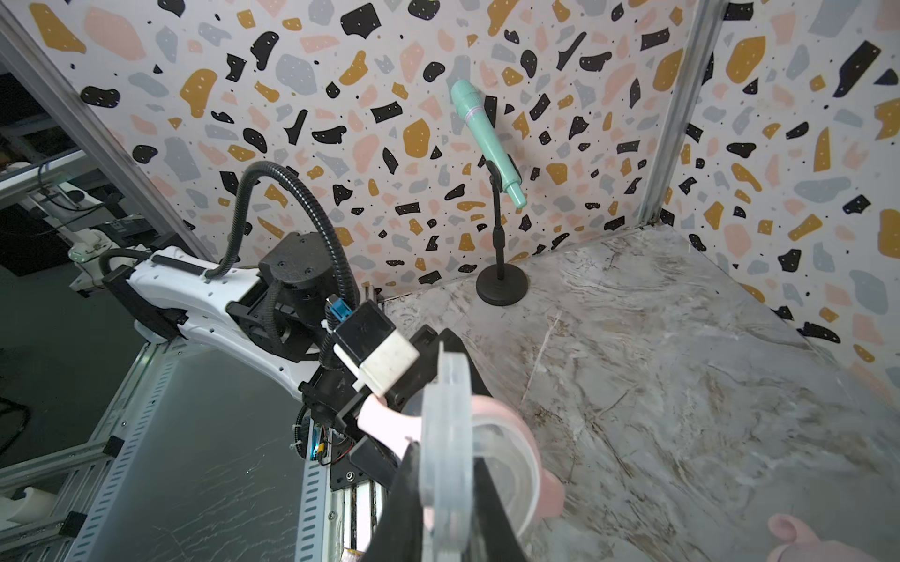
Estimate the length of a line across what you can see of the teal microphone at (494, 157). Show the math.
Actual span ≈ 23.4 cm
Edge pixels: (457, 81), (519, 208)
Span in the image = sqrt((519 - 457)^2 + (208 - 81)^2) = 141 px
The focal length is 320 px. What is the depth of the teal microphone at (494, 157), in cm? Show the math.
Distance from the camera = focal length * actual span / span in the image = 320 * 23.4 / 141 = 53.1 cm
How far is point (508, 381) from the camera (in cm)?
55.8
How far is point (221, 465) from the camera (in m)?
0.54
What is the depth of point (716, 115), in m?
0.59
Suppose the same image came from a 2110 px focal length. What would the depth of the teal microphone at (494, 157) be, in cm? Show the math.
Distance from the camera = focal length * actual span / span in the image = 2110 * 23.4 / 141 = 350.2 cm
